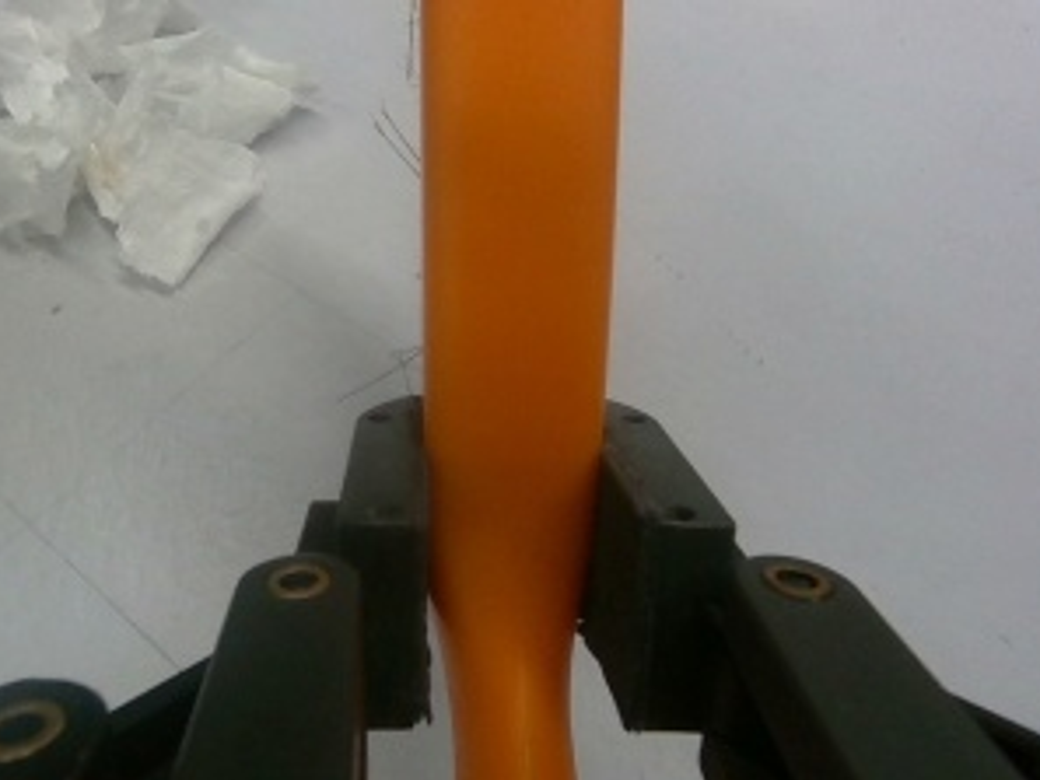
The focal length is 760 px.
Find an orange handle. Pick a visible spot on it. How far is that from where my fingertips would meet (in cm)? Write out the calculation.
Where the fingertips would meet: at (493, 463), depth ≈ 11.2 cm
Orange handle: at (520, 54), depth ≈ 7.8 cm
Forward = object depth - fingertip depth = 7.8 - 11.2 = -3.4 cm
Right of the fingertips ≈ 0.0 cm
Down from the fingertips ≈ -4.4 cm
Distance = √(forward² + right² + down²) = √((-3.4)² + 0.0² + (-4.4)²) = 5.6 cm
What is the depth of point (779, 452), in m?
0.185
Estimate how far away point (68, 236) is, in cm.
22.6
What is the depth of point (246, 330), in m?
0.206
